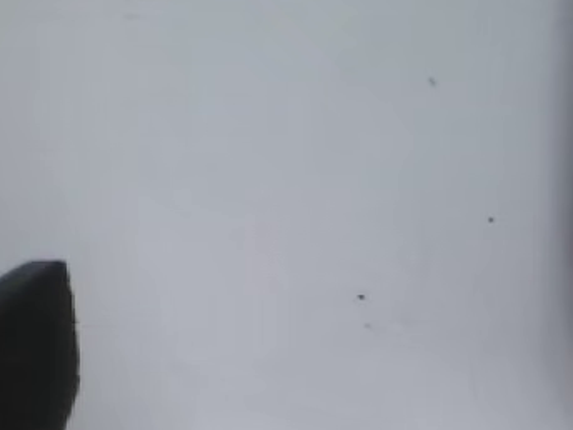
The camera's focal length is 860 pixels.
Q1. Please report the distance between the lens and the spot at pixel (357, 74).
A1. 271 mm.

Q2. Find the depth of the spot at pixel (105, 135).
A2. 284 mm.

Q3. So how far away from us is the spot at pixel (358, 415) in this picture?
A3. 314 mm.

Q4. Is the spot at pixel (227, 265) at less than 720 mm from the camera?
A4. Yes.

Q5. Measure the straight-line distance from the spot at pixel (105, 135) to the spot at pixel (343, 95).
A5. 78 mm.

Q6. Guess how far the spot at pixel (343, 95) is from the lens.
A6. 274 mm.

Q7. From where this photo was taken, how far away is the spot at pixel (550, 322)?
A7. 297 mm.

